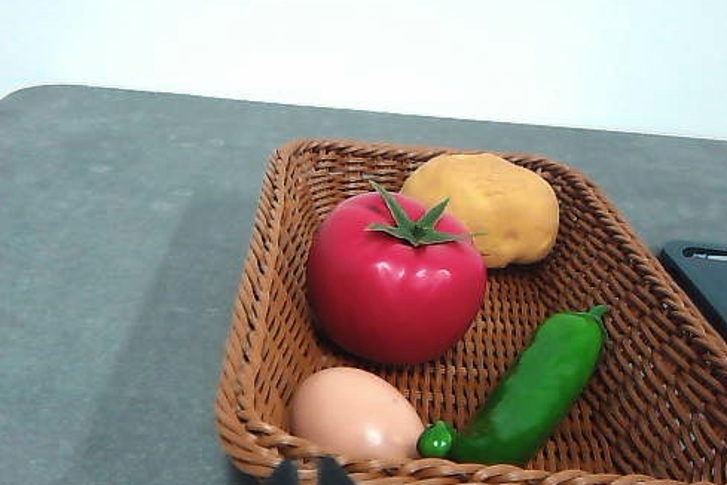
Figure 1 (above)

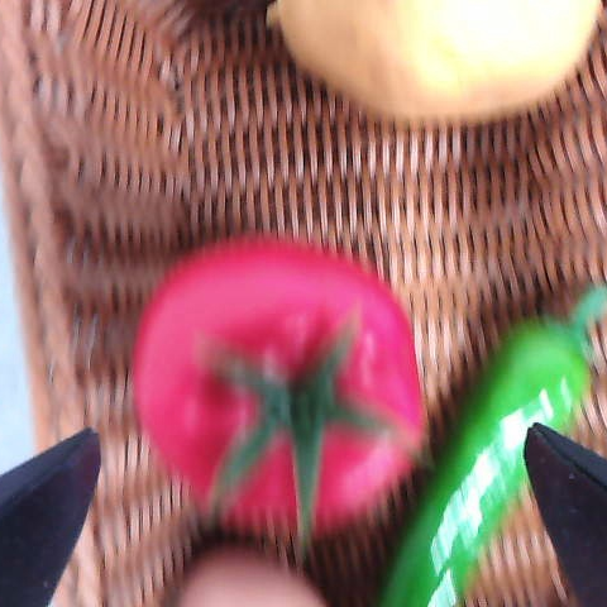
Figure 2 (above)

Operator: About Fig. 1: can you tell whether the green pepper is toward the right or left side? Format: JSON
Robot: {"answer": "right"}
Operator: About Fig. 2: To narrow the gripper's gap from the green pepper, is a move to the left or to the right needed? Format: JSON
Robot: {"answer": "right"}
